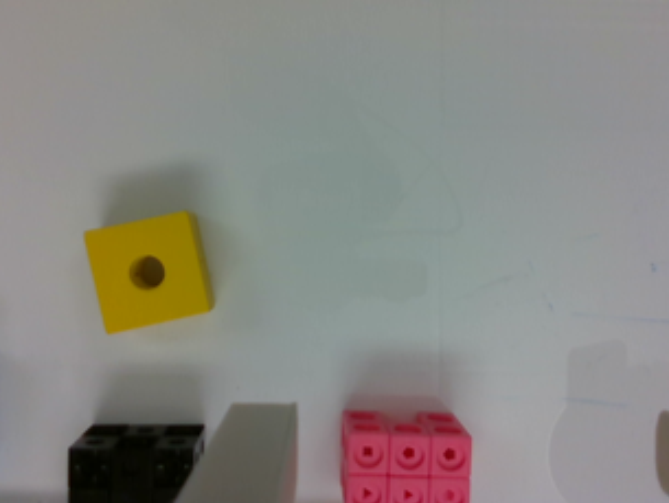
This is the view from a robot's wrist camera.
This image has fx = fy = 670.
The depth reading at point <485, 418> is 36 centimeters.
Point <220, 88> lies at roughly 35 centimeters from the camera.
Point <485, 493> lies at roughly 36 centimeters from the camera.
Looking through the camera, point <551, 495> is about 36 centimeters away.
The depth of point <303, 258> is 35 centimeters.
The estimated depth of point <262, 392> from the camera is 35 centimeters.
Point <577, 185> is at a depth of 36 centimeters.
